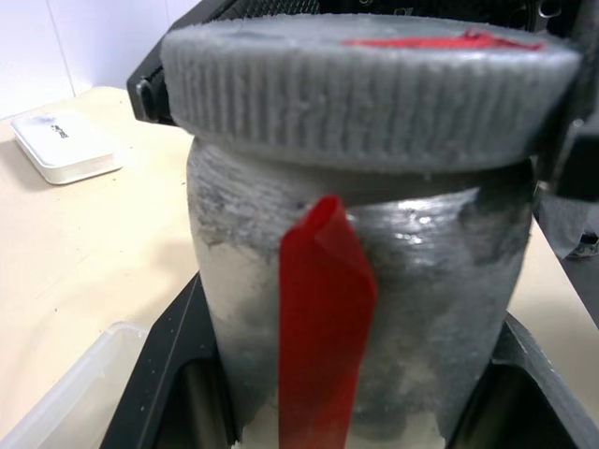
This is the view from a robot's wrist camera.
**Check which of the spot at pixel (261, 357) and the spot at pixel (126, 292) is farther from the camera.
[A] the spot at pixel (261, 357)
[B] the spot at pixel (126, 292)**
B

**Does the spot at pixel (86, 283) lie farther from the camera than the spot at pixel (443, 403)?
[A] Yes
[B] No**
A

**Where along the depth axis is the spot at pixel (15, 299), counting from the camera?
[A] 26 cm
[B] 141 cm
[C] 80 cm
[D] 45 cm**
A

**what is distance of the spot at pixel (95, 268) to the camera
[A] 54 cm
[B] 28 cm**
B

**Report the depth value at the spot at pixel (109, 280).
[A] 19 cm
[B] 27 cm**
B

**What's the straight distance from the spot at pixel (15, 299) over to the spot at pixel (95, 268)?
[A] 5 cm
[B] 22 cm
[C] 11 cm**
A

